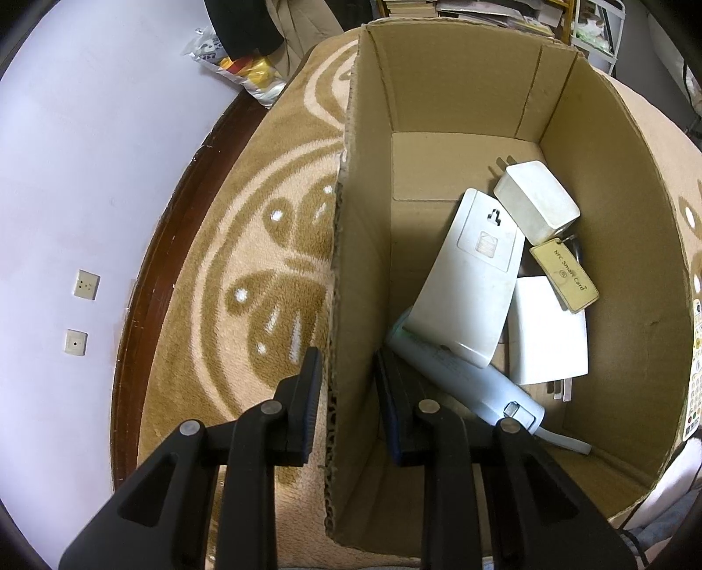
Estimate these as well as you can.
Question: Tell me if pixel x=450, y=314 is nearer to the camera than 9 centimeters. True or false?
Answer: false

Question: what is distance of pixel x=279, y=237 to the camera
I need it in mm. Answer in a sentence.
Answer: Along the camera's viewing axis, pixel x=279, y=237 is 224 millimeters out.

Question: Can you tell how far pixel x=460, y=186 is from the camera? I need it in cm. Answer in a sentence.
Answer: The range from the camera to pixel x=460, y=186 is 17.7 centimeters.

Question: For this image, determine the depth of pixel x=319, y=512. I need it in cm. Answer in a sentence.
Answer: The distance from the camera to pixel x=319, y=512 is 14.8 centimeters.

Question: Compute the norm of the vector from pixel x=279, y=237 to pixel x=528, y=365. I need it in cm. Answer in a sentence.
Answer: A string stretched from pixel x=279, y=237 to pixel x=528, y=365 would measure 20.7 centimeters.

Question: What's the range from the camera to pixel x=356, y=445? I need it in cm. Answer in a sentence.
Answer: Pixel x=356, y=445 lies at roughly 9.2 centimeters from the camera.

